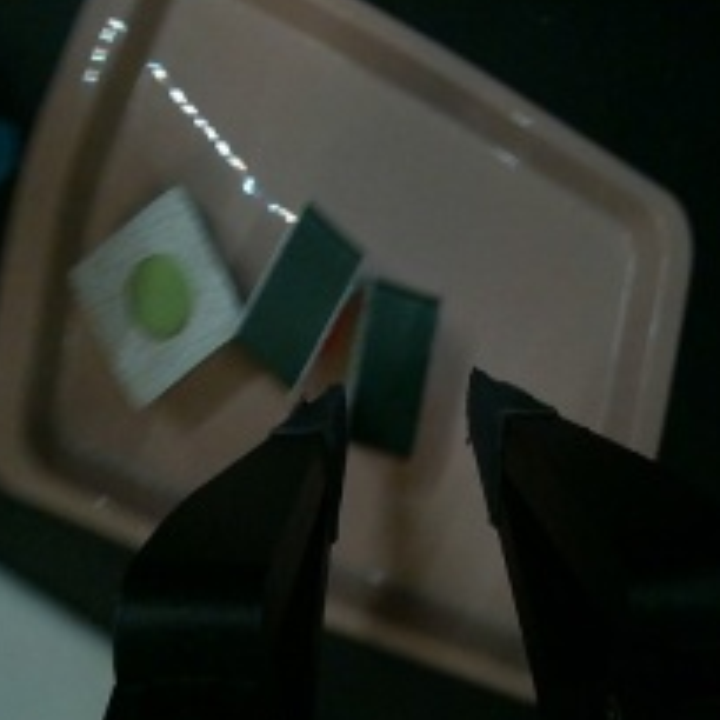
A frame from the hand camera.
Question: how about the pink tray near x=527, y=210, is it farther than 13 centimetres from the camera
1: Yes
2: No
Answer: 1

Question: What depth would a depth sensor at the camera report for the sushi slice near x=157, y=291?
1: 15.7 centimetres
2: 8.7 centimetres
3: 2.7 centimetres
4: 4.9 centimetres
Answer: 1

Question: how far away is the point at x=344, y=111 from the camera in this shot
1: 4.3 centimetres
2: 37.7 centimetres
3: 18.4 centimetres
4: 8.9 centimetres
Answer: 3

Question: Out of the point at x=22, y=559 and the point at x=711, y=238, which is closer in?
1: the point at x=22, y=559
2: the point at x=711, y=238
Answer: 1

Question: Depth to the point at x=86, y=30, please.
1: 16.5 centimetres
2: 4.9 centimetres
3: 30.1 centimetres
4: 9.0 centimetres
Answer: 1

Question: what's the real distance the sushi slice near x=157, y=291 to the point at x=711, y=238
1: 160.8 centimetres
2: 20.3 centimetres
3: 40.4 centimetres
4: 80.6 centimetres
Answer: 2

Question: Would you say the point at x=231, y=40 or the point at x=718, y=287 is farther from the camera?
1: the point at x=718, y=287
2: the point at x=231, y=40
Answer: 1

Question: How long would a straight line from the point at x=524, y=150 to the pink tray near x=527, y=210 be?
1: 6.2 centimetres
2: 3.1 centimetres
3: 1.6 centimetres
4: 12.4 centimetres
Answer: 3

